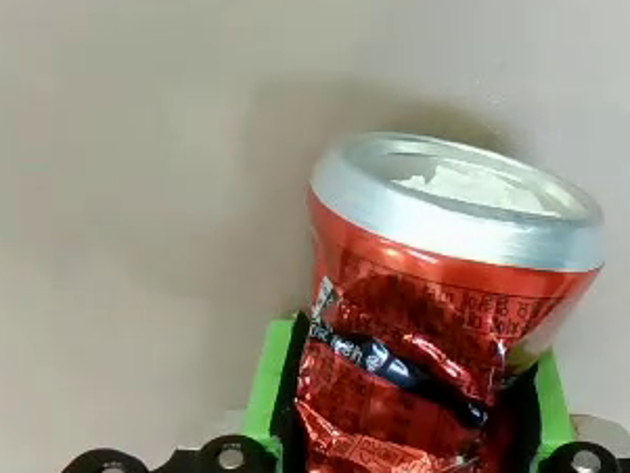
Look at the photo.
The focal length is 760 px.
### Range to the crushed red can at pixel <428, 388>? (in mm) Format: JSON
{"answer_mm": 120}

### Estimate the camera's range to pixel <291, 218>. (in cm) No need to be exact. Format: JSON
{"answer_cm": 15}

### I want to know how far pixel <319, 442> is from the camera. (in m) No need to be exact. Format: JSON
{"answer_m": 0.12}

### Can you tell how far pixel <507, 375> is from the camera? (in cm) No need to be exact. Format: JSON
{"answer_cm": 12}

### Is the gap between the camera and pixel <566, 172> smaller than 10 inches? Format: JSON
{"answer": true}

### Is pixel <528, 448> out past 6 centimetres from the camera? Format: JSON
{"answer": true}

